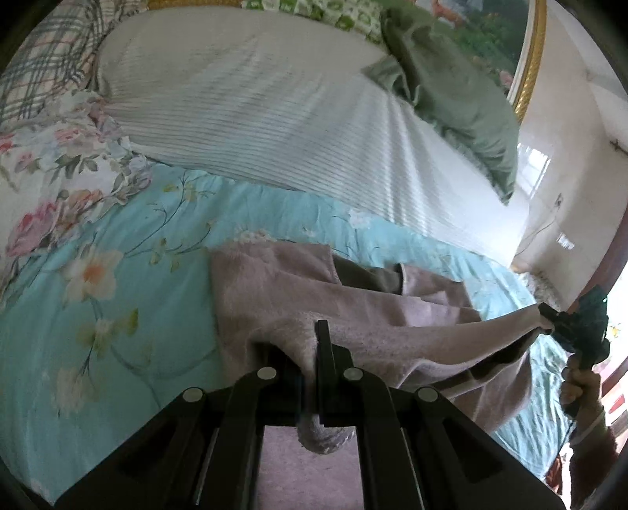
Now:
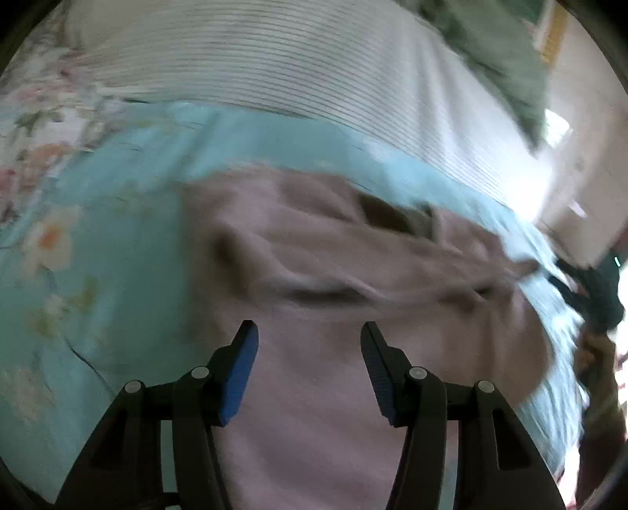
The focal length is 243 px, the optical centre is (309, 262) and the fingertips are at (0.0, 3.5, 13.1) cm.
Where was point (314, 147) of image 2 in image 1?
[303, 219]
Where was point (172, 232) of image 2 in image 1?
[199, 281]
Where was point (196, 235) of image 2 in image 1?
[218, 285]
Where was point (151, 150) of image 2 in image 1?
[175, 213]
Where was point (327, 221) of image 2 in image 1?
[310, 281]
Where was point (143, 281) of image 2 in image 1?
[178, 316]
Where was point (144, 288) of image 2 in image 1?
[179, 321]
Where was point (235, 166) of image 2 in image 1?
[243, 234]
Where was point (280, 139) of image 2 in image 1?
[276, 210]
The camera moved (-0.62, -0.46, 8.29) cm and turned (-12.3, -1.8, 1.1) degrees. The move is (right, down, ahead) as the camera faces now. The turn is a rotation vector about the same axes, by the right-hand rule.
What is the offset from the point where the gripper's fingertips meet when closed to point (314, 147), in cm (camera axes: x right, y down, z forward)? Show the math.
In image 1: (303, 219)
Lens distortion: too large to triangulate
Depth by eye ≈ 29.8 cm
Right of the camera ≈ 0.8 cm
Down from the camera ≈ -15.3 cm
Offset = (right, down, depth) − fingertips = (0.8, -15.3, 29.8) − (0.0, 3.5, 13.1) = (0.8, -18.8, 16.7) cm
Between the fingers? no
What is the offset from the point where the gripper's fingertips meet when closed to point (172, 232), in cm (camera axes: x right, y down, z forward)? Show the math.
In image 1: (199, 281)
Lens distortion: too large to triangulate
Depth by eye ≈ 17.6 cm
Right of the camera ≈ -11.2 cm
Down from the camera ≈ -2.5 cm
Offset = (right, down, depth) − fingertips = (-11.2, -2.5, 17.6) − (0.0, 3.5, 13.1) = (-11.2, -6.0, 4.5) cm
Between the fingers? no
